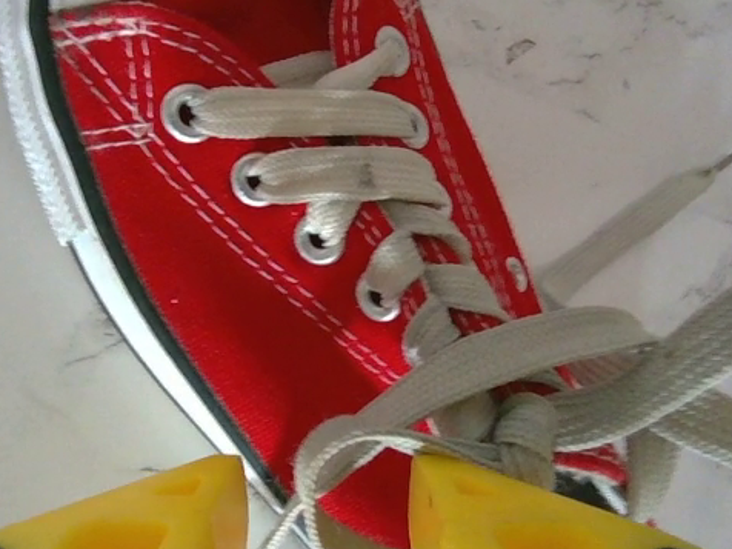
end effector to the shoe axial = 0.04m.
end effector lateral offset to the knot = 0.03m to the right.
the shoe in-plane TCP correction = 0.01m to the left, then 0.04m up.
